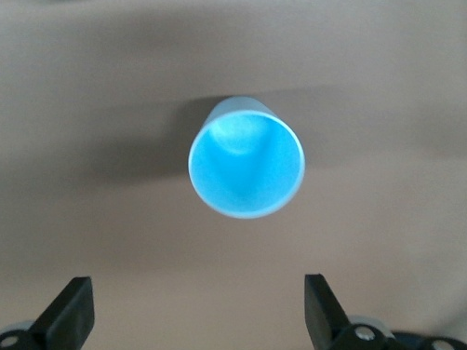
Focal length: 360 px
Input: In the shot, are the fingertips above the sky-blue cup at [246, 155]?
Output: no
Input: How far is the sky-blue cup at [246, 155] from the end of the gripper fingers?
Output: 17.5 centimeters
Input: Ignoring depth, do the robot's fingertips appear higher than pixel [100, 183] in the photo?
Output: no
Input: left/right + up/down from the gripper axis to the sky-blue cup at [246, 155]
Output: right 3.3 centimeters, then up 3.4 centimeters
